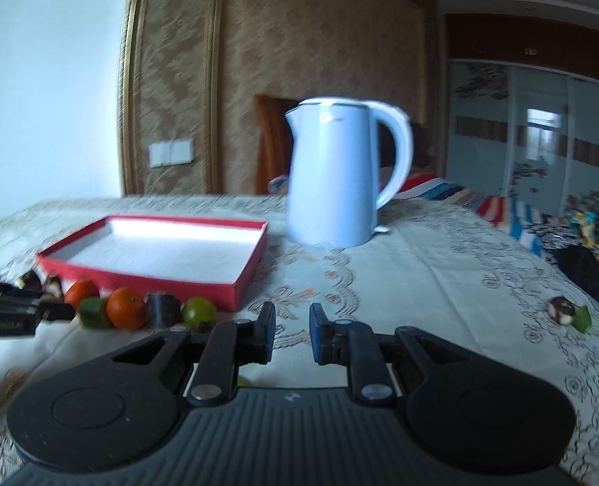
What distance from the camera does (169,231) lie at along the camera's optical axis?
46.7cm

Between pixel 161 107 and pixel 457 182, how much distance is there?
342.0cm

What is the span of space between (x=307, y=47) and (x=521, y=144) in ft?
9.102

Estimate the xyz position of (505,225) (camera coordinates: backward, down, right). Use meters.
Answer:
(-1.367, -0.095, 1.182)

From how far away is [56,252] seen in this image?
1.119 ft

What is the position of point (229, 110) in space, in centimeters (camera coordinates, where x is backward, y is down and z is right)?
(-121.9, -61.4, -32.3)

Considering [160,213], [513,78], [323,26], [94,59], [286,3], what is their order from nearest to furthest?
[160,213] < [94,59] < [286,3] < [323,26] < [513,78]

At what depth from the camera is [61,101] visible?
2.383 feet

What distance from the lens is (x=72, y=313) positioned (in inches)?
7.63

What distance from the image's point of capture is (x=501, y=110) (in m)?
2.553

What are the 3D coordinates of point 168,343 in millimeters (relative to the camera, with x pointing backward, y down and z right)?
(-77, 30, -39)

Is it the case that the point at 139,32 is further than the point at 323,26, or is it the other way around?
the point at 323,26

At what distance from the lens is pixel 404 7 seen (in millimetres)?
1880

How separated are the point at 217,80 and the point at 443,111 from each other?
2.792 meters

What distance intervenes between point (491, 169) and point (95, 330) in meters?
3.773

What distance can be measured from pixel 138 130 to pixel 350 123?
2.958ft

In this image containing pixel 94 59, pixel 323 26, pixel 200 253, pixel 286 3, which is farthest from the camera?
pixel 323 26

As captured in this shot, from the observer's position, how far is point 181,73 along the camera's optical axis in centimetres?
96.7

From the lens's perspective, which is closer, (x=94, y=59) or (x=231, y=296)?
(x=231, y=296)

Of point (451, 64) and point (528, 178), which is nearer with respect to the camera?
point (528, 178)

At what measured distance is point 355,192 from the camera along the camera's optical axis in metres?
0.446

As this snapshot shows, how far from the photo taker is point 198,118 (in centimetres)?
108.7

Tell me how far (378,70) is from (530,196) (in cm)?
235.0
